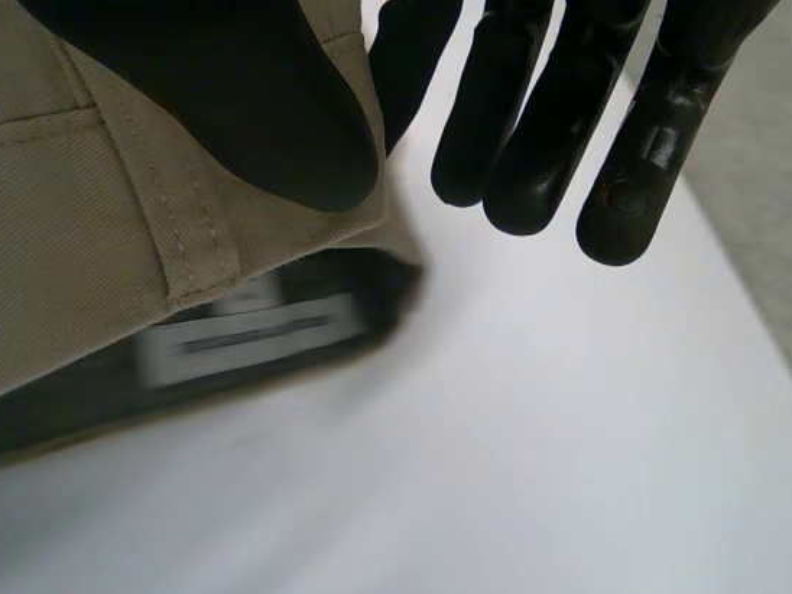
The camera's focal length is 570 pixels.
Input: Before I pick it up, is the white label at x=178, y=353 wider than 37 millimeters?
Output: no
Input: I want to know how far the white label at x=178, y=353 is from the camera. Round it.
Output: Roughly 0.16 meters from the viewpoint.
